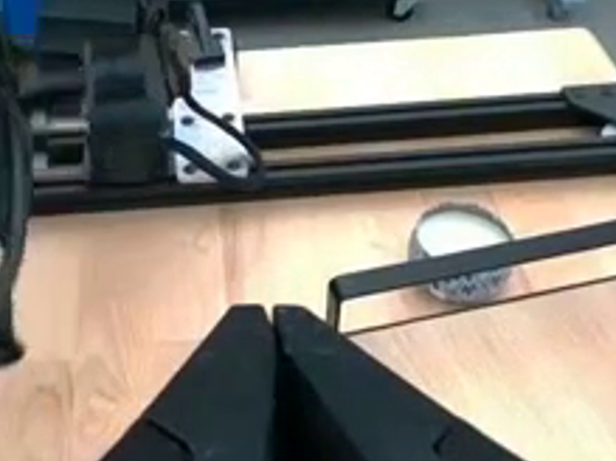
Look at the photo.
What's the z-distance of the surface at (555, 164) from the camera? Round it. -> 66 cm.
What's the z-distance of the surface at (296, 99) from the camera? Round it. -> 71 cm.
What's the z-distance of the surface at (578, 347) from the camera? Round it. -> 37 cm.
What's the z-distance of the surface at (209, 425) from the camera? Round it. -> 7 cm.
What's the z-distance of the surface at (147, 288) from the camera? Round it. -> 58 cm.
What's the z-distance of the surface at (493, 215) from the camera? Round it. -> 60 cm.
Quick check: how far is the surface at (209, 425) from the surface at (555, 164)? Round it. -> 61 cm.
